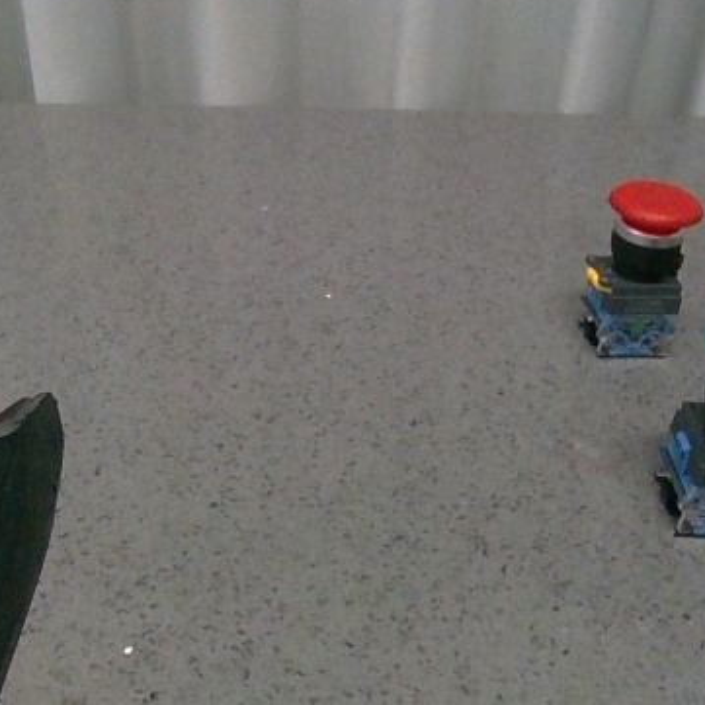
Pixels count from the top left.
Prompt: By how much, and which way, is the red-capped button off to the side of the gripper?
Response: Right 143 mm.

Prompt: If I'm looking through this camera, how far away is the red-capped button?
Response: 330 mm.

